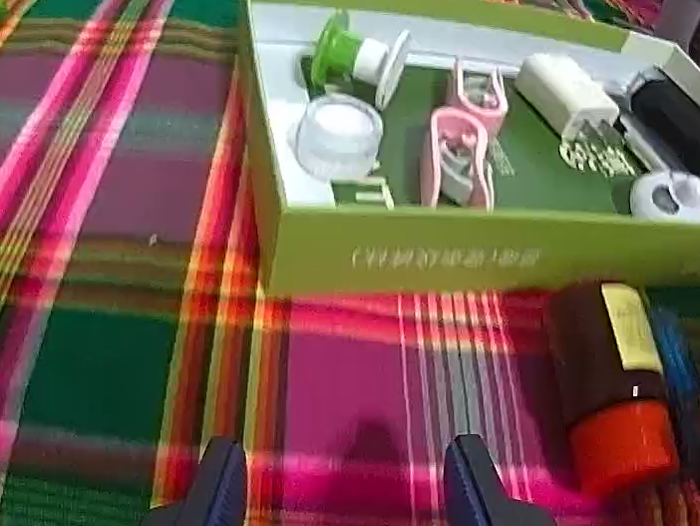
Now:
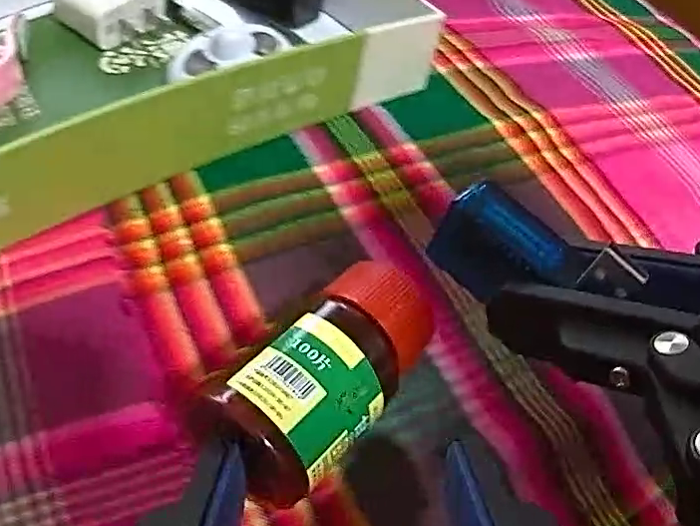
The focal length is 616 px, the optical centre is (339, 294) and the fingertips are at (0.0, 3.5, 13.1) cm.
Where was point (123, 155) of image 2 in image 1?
[614, 257]
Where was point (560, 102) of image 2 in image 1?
out of view
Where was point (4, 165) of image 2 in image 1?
[546, 227]
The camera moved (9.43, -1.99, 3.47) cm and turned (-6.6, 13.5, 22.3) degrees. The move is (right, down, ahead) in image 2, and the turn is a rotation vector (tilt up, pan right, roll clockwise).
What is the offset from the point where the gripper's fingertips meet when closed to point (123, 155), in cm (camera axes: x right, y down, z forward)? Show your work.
Same point in image 1: (614, 257)
Lens distortion: too large to triangulate
Depth ≈ 16.4 cm
Right of the camera ≈ -6.2 cm
Down from the camera ≈ -4.0 cm
From the fingertips = (right, down, depth) − fingertips = (-6.2, -4.0, 16.4) − (0.0, 3.5, 13.1) = (-6.2, -7.5, 3.3) cm
Between the fingers? no
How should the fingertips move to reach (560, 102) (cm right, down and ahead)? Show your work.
Same point in image 1: out of view, so can't triangulate
Depth ≈ 24.2 cm
Right of the camera ≈ 9.4 cm
Down from the camera ≈ -8.2 cm
From the fingertips = (right, down, depth) − fingertips = (9.4, -8.2, 24.2) − (0.0, 3.5, 13.1) = (9.4, -11.7, 11.1) cm
Between the fingers? no
